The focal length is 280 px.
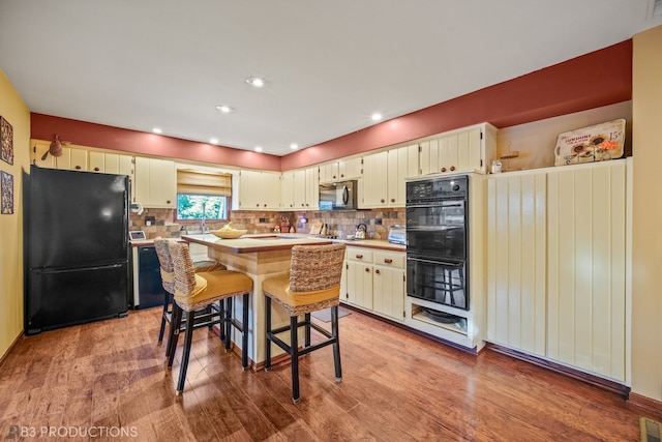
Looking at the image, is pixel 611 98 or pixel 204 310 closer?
pixel 611 98

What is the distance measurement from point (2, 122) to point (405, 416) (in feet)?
13.1

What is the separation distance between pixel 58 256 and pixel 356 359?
3.40 metres

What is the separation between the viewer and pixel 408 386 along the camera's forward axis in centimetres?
206

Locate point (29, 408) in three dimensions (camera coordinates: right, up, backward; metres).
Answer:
(-1.96, -1.22, -1.79)

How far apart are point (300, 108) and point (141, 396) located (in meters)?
2.98

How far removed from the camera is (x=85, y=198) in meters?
3.19

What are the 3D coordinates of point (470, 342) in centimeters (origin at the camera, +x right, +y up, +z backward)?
(129, -112, -255)

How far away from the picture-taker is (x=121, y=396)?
1.90 metres

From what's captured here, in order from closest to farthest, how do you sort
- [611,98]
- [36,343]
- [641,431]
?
1. [641,431]
2. [611,98]
3. [36,343]

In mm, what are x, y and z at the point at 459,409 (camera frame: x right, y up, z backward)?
(851, -1244, -1819)

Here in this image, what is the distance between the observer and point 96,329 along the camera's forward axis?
3.03 m

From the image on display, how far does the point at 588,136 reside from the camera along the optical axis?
7.49 feet

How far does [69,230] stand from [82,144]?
122 centimetres

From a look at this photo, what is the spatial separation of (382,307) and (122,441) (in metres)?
2.51

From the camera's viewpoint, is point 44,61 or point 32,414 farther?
point 44,61

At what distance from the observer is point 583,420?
1729mm

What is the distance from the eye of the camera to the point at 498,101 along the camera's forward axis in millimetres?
2611

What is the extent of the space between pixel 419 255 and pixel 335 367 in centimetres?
141

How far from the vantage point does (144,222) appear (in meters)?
4.27

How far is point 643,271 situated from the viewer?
1.86m

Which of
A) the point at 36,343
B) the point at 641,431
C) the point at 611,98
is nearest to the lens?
the point at 641,431

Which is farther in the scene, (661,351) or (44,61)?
(44,61)
